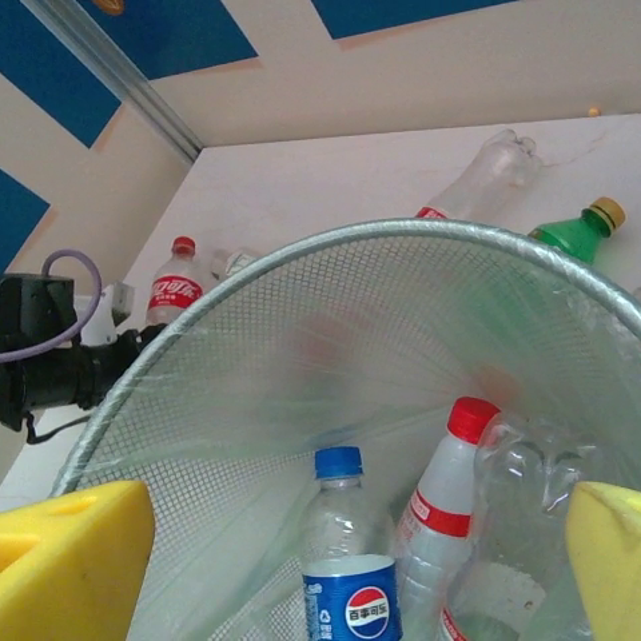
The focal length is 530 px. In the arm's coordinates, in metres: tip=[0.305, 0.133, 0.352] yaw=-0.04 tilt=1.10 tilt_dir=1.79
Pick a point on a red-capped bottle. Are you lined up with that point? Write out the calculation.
Red-capped bottle: pixel (446, 508)
Where the gripper would land if lowered straight down: (579, 619)
Error right in the image ~ -0.051 m
Error up in the image ~ 0.053 m
Image right, in the arm's axes = (cos(yaw), sin(yaw)) = (cos(-0.04), sin(-0.04)) = (0.999, -0.040)
Image up, in the arm's axes = (-sin(yaw), cos(yaw)) = (0.040, 0.999)
Move = error right * image right + error up * image up = -0.051 * (0.999, -0.040) + 0.053 * (0.040, 0.999) = (-0.049, 0.055) m
Goal = tip + move = (0.305, 0.133) + (-0.049, 0.055) = (0.256, 0.188) m
Length of the move = sqrt((-0.049)**2 + 0.055**2) = 0.074 m
Lined up (within 0.02 m)? 0.074 >= 0.02, so no
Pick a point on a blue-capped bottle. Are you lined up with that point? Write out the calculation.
Blue-capped bottle: pixel (347, 561)
Where the gripper would land if lowered straight down: (579, 619)
Error right in the image ~ -0.107 m
Error up in the image ~ 0.025 m
Image right, in the arm's axes = (cos(yaw), sin(yaw)) = (cos(-0.04), sin(-0.04)) = (0.999, -0.040)
Image up, in the arm's axes = (-sin(yaw), cos(yaw)) = (0.040, 0.999)
Move = error right * image right + error up * image up = -0.107 * (0.999, -0.040) + 0.025 * (0.040, 0.999) = (-0.106, 0.029) m
Goal = tip + move = (0.305, 0.133) + (-0.106, 0.029) = (0.199, 0.162) m
Length of the move = sqrt((-0.106)**2 + 0.029**2) = 0.110 m
Lined up (within 0.02 m)? 0.110 >= 0.02, so no
